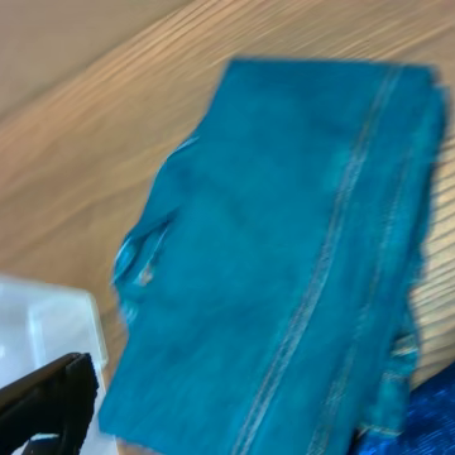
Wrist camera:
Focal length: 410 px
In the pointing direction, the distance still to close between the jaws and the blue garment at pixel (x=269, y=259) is 18.4 cm.
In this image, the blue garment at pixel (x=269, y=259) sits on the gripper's left.
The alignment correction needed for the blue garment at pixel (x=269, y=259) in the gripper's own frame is 1.2 cm to the left and 7.2 cm down.
